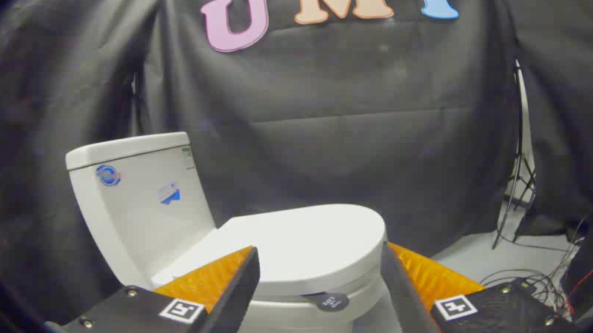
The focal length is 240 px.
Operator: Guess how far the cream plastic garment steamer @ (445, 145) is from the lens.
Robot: I can't tell, because I don't see any cream plastic garment steamer.
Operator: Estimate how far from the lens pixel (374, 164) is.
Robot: 747 mm
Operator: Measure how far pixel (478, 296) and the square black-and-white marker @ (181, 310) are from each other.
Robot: 118 mm
